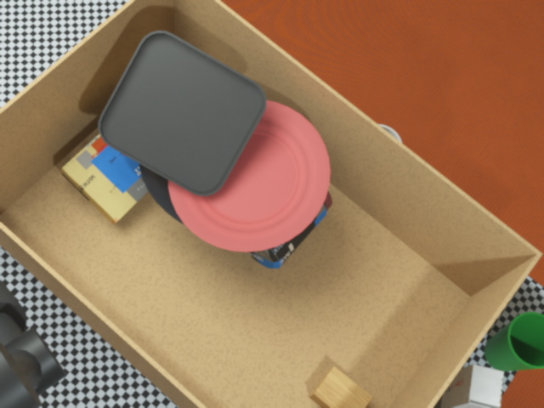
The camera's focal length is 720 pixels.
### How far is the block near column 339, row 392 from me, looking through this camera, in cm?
95.5 cm

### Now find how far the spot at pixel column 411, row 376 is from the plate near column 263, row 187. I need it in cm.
34.3 cm

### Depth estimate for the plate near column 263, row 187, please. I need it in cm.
94.2 cm

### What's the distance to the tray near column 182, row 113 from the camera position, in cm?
92.5 cm

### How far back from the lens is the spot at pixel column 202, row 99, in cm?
92.3 cm

